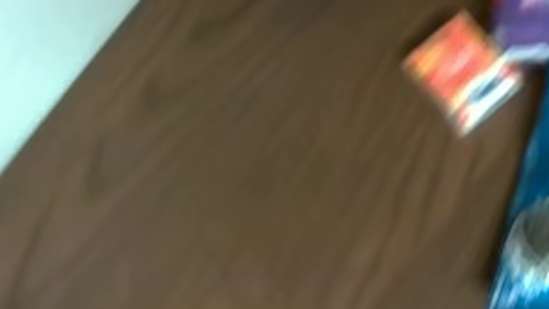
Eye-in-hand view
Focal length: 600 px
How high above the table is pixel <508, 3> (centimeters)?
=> 5.2
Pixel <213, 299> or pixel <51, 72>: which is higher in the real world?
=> pixel <51, 72>
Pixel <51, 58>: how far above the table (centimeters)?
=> 3.9
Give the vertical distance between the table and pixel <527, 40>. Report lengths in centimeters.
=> 4.6
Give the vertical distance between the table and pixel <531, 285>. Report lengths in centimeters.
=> 3.7
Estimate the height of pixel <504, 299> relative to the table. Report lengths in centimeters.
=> 3.1
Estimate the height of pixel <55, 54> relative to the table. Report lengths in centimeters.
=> 3.8
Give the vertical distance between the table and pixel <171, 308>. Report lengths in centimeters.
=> 0.0
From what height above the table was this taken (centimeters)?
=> 46.3
